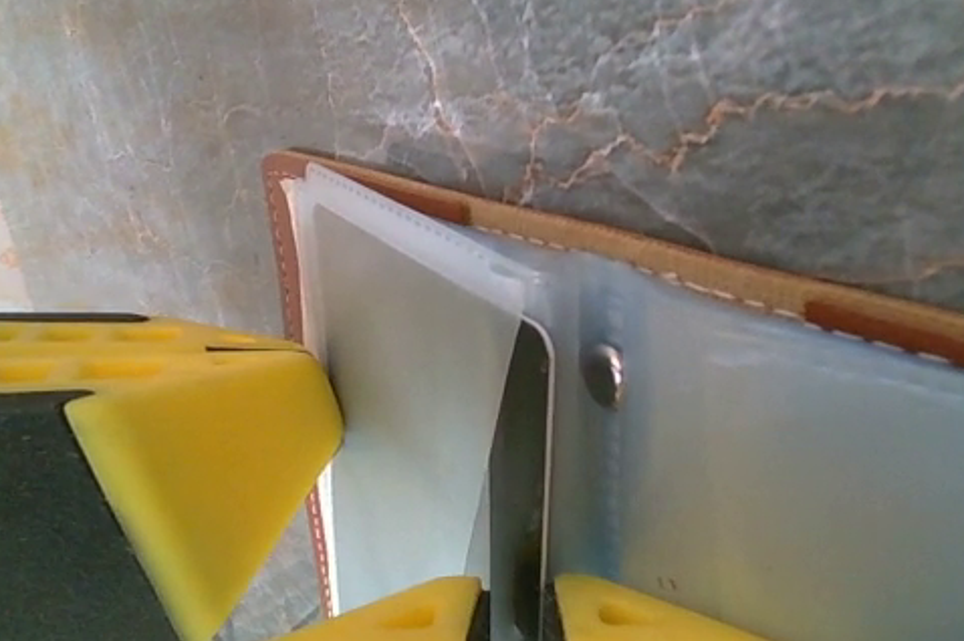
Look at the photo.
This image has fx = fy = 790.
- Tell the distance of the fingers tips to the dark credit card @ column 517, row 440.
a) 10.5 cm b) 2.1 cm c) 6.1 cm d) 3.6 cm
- b
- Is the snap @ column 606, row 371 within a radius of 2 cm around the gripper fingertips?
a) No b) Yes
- a
